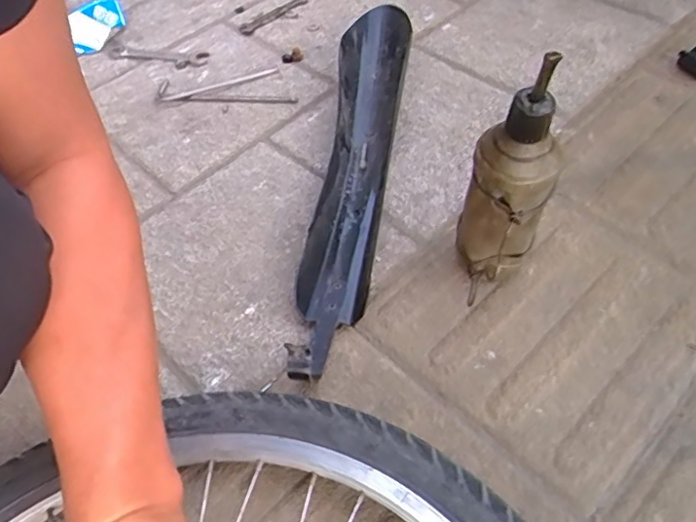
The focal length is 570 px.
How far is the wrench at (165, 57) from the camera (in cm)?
78.6
